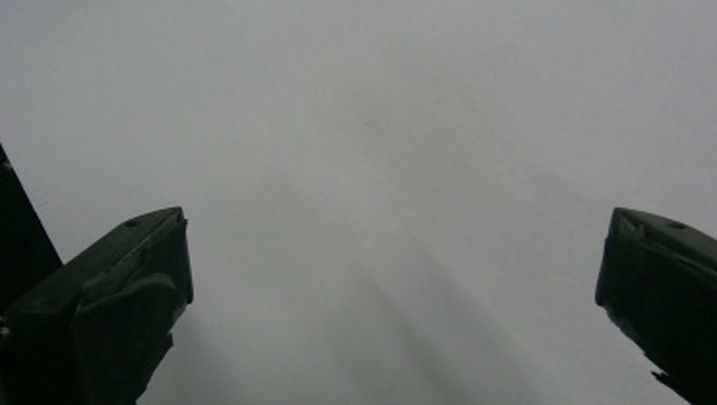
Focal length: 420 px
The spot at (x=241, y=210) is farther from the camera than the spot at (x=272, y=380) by 0.022 m.
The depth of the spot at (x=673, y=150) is 0.166 m.
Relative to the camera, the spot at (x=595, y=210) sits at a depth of 0.155 m.
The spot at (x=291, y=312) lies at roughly 0.140 m from the camera.
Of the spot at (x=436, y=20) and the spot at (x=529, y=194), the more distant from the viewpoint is the spot at (x=436, y=20).
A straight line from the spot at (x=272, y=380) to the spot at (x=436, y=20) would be 0.162 m long.
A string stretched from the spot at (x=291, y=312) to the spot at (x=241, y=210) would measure 0.042 m.
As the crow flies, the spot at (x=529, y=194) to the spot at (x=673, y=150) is 0.063 m.
